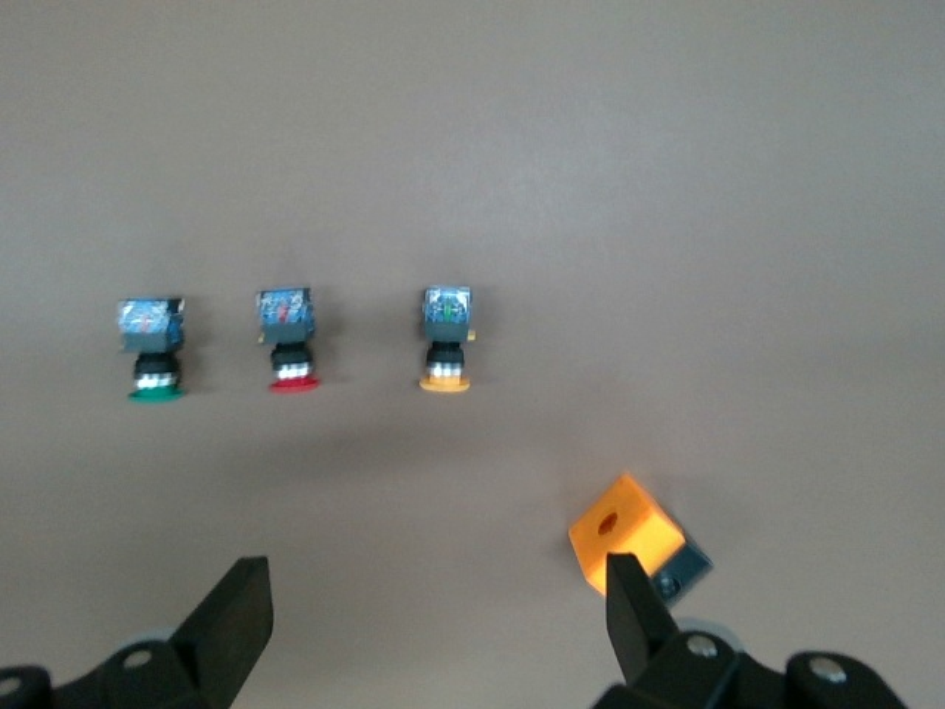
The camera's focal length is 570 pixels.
The orange block is positioned to the gripper's right.
